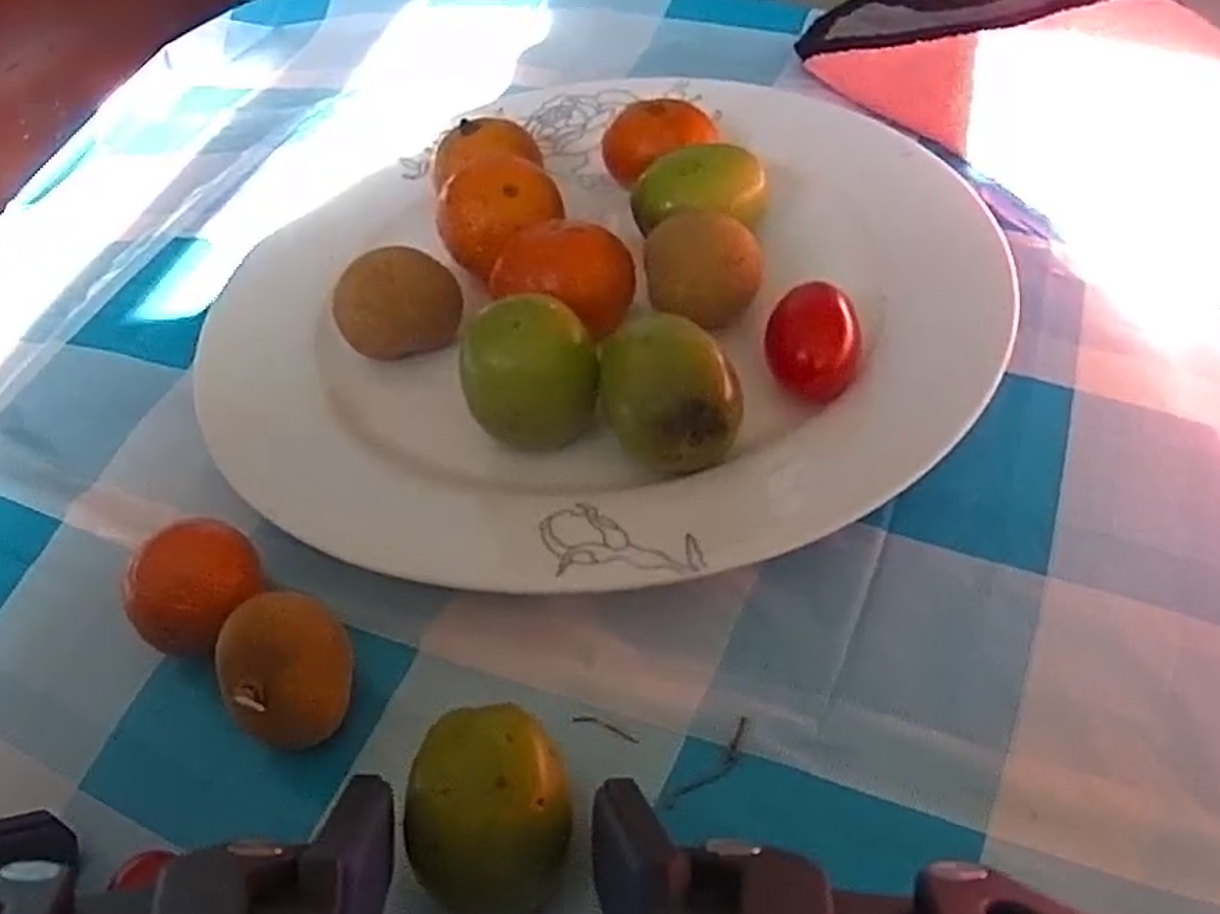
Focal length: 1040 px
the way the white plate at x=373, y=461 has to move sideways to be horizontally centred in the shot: right.
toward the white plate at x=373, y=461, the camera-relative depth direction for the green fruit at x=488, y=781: farther
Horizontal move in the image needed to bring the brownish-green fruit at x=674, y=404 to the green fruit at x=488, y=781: left.
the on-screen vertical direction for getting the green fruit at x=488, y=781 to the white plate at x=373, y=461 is up
